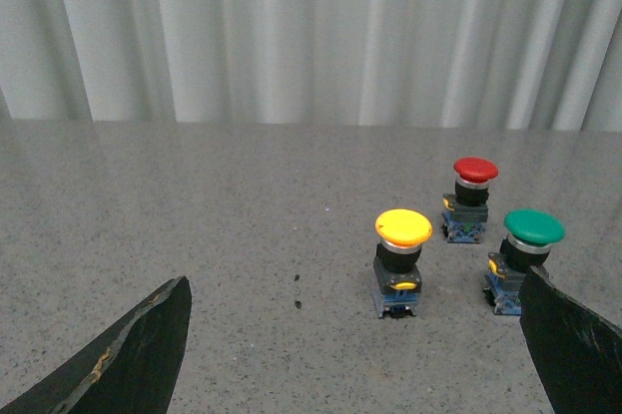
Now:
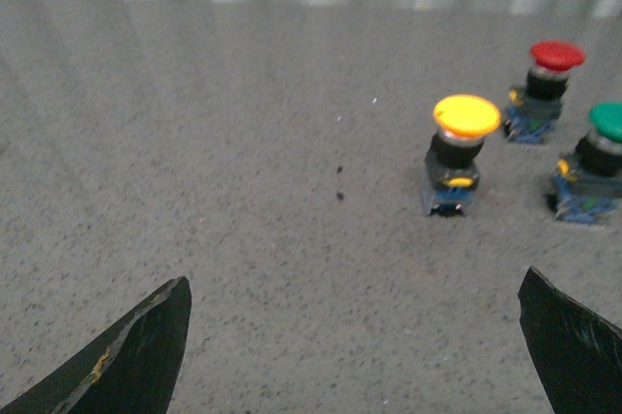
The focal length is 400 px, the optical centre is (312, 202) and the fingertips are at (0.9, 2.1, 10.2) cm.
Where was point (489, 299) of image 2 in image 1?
[442, 398]
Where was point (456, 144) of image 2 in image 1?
[398, 251]
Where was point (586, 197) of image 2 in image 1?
[516, 292]
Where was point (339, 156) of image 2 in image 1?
[296, 264]
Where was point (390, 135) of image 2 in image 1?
[343, 241]
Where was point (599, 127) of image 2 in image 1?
[514, 232]
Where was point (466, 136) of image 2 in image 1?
[404, 245]
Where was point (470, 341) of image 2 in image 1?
out of view
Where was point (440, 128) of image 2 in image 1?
[382, 238]
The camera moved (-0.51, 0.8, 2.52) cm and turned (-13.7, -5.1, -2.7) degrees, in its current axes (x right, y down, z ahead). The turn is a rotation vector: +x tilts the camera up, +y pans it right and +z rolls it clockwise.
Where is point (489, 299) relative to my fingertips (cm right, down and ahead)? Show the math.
Match in image 1: (442, 398)
Lens distortion: small
Corrected for the turn = (442, 398) rotated by (13.7, 5.1, 2.7) degrees = (463, 300)
Disparity in x = 463 − 489 = -26 px
Pixels from centre = 463 − 312 = 151 px
Depth = (focal length × move right − pixels from centre × move ahead) / disparity = (400 × (-0.51) − 151 × 2.52) / (-26) = (-204 − 380.52) / (-26) = -584.52 / (-26) = 22.5 cm
Right of the camera ≈ 10.1 cm
Down from the camera ≈ 5.5 cm
From the fingertips = (right, down, depth) − fingertips = (10.1, 5.5, 22.5) − (0.9, 2.1, 10.2) = (9.2, 3.4, 12.3) cm
Between the fingers? no
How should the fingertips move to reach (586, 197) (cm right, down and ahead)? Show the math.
Match in image 1: (516, 292)
Lens distortion: small
Corrected for the turn = (516, 292) rotated by (13.7, 5.1, 2.7) degrees = (554, 207)
Disparity in x = 554 − 586 = -32 px
Pixels from centre = 554 − 312 = 242 px
Depth = (focal length × move right − pixels from centre × move ahead) / disparity = (400 × (-0.51) − 242 × 2.52) / (-32) = (-204 − 609.84) / (-32) = -813.84 / (-32) = 25.4 cm
Right of the camera ≈ 17.6 cm
Down from the camera ≈ -0.4 cm
From the fingertips = (right, down, depth) − fingertips = (17.6, -0.4, 25.4) − (0.9, 2.1, 10.2) = (16.7, -2.5, 15.2) cm
Between the fingers? no
